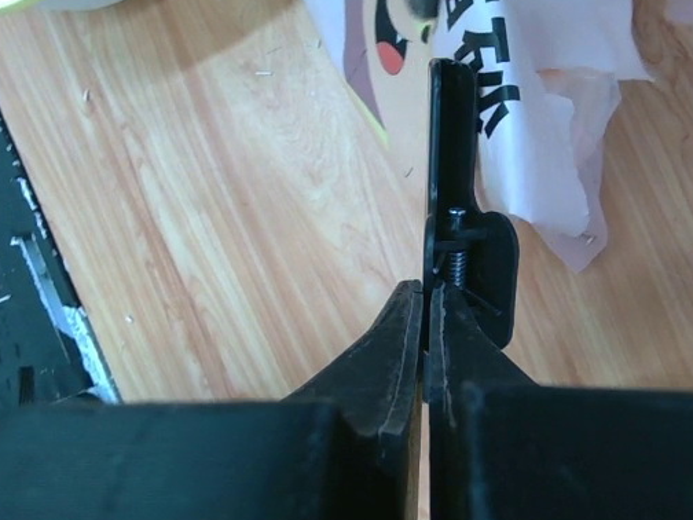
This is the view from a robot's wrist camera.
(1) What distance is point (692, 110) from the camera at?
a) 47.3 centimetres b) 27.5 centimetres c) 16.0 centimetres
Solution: b)
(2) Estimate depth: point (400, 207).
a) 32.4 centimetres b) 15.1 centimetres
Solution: a)
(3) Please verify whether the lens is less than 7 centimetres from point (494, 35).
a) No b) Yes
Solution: a)
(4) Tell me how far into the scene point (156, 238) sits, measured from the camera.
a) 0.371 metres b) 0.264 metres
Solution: a)
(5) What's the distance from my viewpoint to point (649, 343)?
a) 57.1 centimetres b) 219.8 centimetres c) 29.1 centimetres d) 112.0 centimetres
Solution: c)
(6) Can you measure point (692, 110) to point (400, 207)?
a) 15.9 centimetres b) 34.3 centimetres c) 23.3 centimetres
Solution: a)
